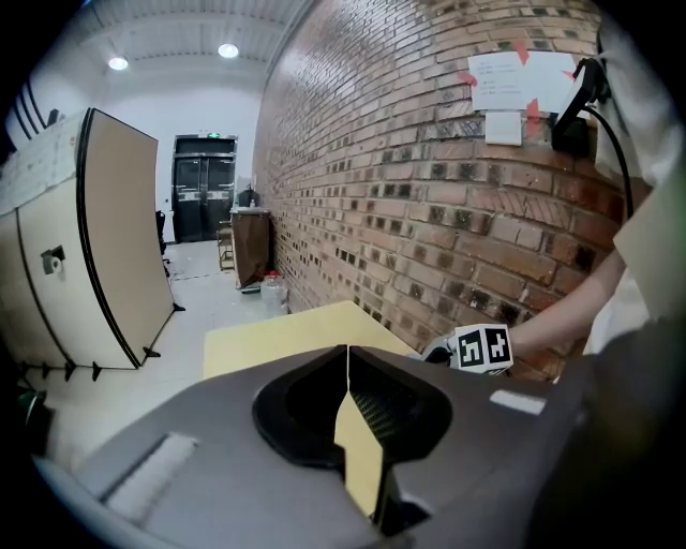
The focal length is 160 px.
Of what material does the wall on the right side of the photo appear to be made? Brick.
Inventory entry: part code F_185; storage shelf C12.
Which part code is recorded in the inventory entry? F_185.
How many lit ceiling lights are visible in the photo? Two lights.
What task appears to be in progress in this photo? A person appears to be working with a gripper over a pale yellow surface.
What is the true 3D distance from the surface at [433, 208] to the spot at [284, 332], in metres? 0.61 metres
